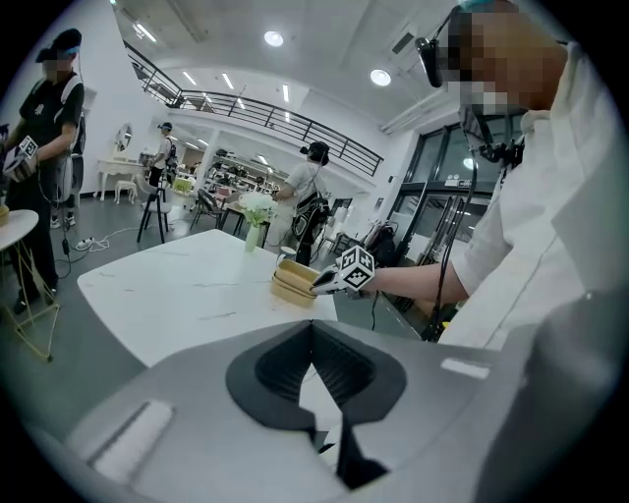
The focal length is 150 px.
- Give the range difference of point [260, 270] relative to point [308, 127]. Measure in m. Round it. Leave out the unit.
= -3.1
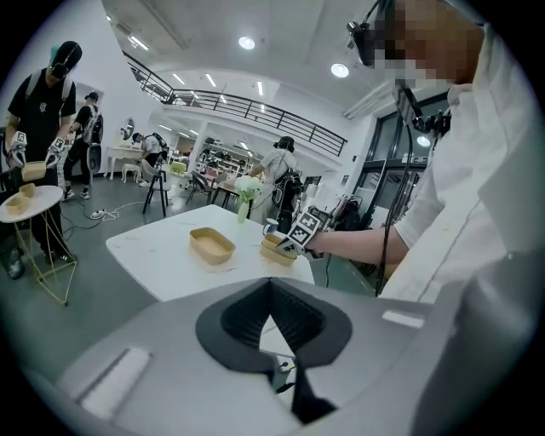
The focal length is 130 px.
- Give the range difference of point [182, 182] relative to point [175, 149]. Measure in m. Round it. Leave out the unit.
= -0.9
